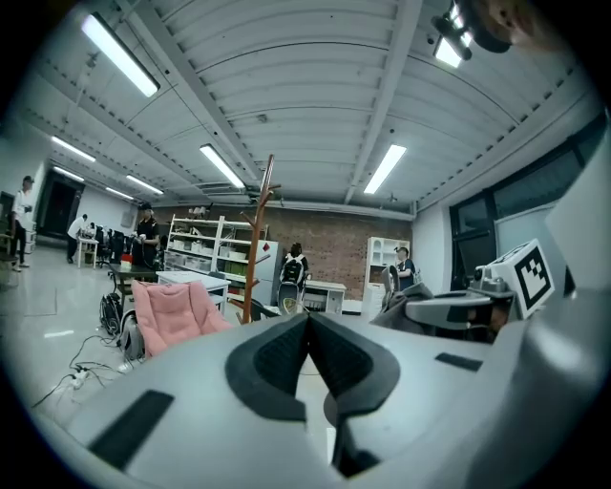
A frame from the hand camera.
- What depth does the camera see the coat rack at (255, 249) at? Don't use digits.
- Sixty-three centimetres
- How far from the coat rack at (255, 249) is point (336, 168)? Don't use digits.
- Two hundred thirty-two centimetres
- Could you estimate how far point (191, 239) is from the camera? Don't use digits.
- Three hundred thirty-six centimetres
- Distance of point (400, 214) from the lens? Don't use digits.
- Two hundred ninety-two centimetres
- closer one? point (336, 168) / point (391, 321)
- Point (391, 321)
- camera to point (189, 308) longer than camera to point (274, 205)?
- No
